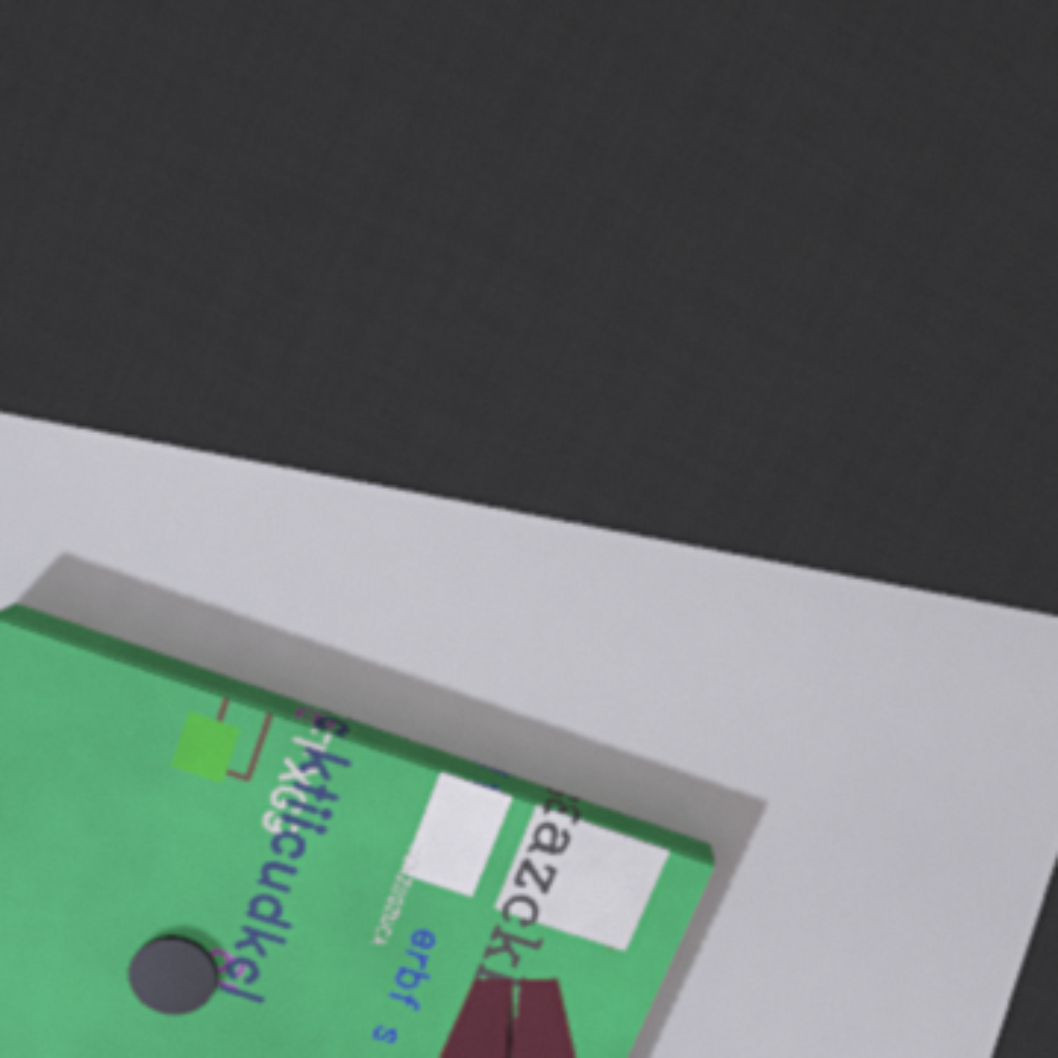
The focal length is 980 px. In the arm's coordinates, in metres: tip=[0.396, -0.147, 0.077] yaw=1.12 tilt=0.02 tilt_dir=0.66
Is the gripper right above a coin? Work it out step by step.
Coin: pixel (171, 974)
Where the gripper would land: (545, 660)
Error right in the picture ≈ -0.098 m
Error up in the picture ≈ -0.082 m
Picture right, in the arm's axes = (cos(yaw), sin(yaw)) = (cos(1.12), sin(1.12)) = (0.436, 0.900)
Picture up, in the arm's axes = (-sin(yaw), cos(yaw)) = (-0.900, 0.436)
Move = error right × picture right + error up × picture up = -0.098 × (0.436, 0.900) + (-0.082) × (-0.900, 0.436) = (0.031, -0.124) m
Target = tip + move = (0.396, -0.147) + (0.031, -0.124) = (0.427, -0.271) m
Length of the move = √(0.031² + (-0.124)²) = 0.128 m
Lined up (within 0.02 m)? 0.128 ≥ 0.02, so no
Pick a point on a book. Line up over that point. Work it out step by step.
Book: pixel (254, 868)
Where the gripper would land: (545, 660)
Error right in the picture ≈ -0.075 m
Error up in the picture ≈ -0.053 m
Picture right, in the arm's axes = (cos(yaw), sin(yaw)) = (cos(1.12), sin(1.12)) = (0.436, 0.900)
Picture up, in the arm's axes = (-sin(yaw), cos(yaw)) = (-0.900, 0.436)
Move = error right × picture right + error up × picture up = -0.075 × (0.436, 0.900) + (-0.053) × (-0.900, 0.436) = (0.015, -0.091) m
Target = tip + move = (0.396, -0.147) + (0.015, -0.091) = (0.411, -0.238) m
Length of the move = √(0.015² + (-0.091)²) = 0.092 m
Lined up to begin with (within 0.02 m)? 0.092 ≥ 0.02, so no
